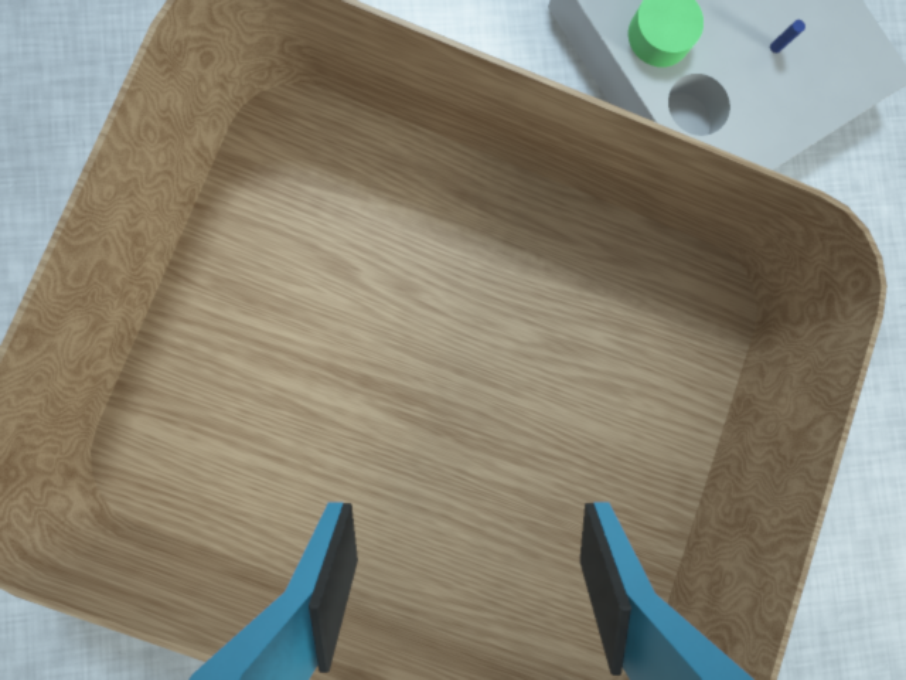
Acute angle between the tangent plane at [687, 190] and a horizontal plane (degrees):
90
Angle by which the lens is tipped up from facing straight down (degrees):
6
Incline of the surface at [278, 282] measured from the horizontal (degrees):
0
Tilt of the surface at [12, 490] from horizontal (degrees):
90
